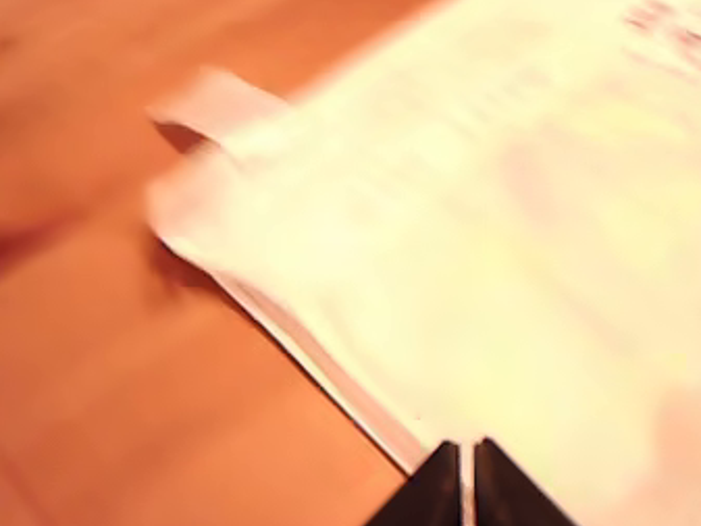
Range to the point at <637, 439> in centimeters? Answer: About 23.8 centimetres.
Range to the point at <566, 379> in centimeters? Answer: About 25.0 centimetres.
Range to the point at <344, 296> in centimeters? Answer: About 27.1 centimetres.
